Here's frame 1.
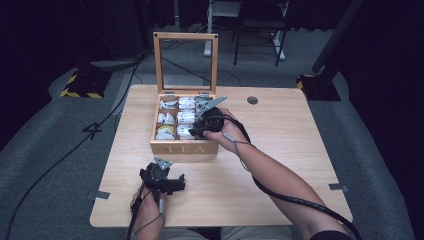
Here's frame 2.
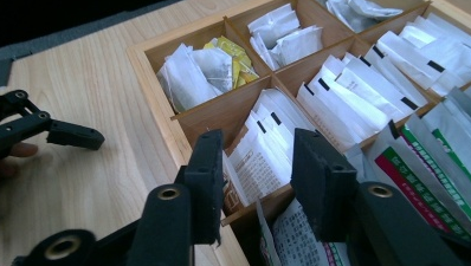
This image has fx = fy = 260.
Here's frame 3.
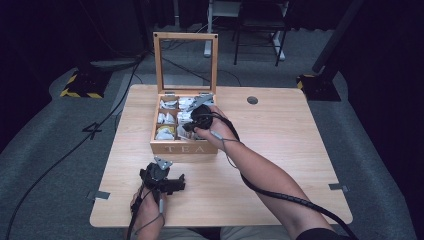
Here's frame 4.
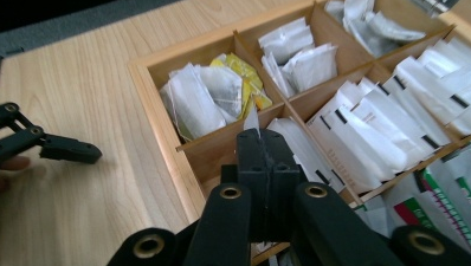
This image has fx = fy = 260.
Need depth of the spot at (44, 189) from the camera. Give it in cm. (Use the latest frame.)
21.5 cm

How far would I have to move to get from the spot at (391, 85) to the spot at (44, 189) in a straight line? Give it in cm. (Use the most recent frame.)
27.6 cm

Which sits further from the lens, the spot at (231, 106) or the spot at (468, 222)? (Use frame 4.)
The spot at (231, 106)

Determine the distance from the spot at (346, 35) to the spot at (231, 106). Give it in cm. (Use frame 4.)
9.9 cm

